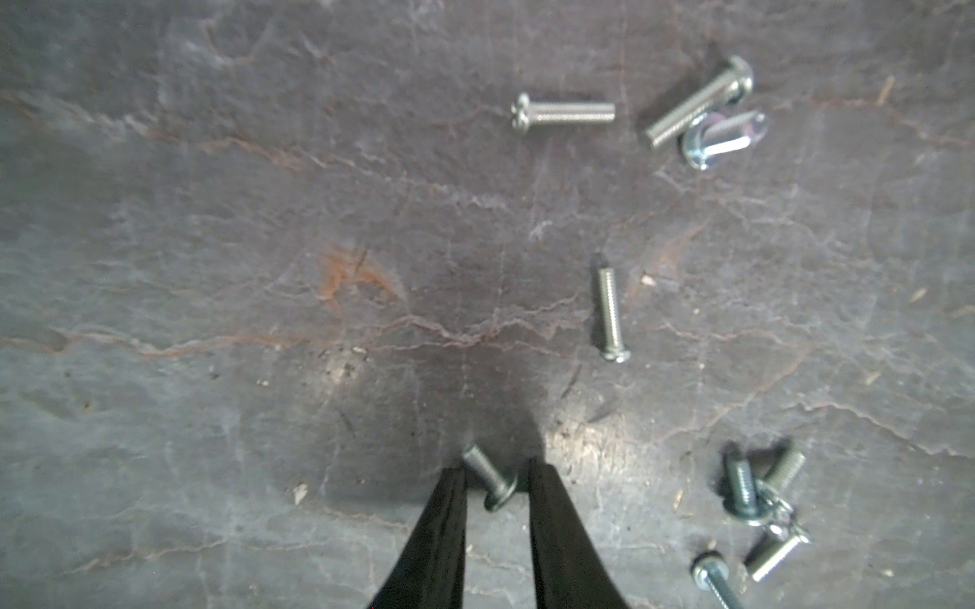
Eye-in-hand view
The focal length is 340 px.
Input: What's the sideways correction so the jaws line up with the long screw near (773, 554)?
A: 0.089 m to the left
B: 0.089 m to the right
Output: B
Input: Give me the depth of the short flat-headed screw near (499, 485).
A: 0.341 m
B: 0.051 m
C: 0.096 m
D: 0.181 m
Output: C
Input: How should the TCP move vertically in its camera image, up or down, to point straight at the long screw near (773, 554)?
A: up
B: down
Output: B
Input: How far should the hand move laterally to line up with the short flat-headed screw near (499, 485)?
Output: 0.002 m to the right
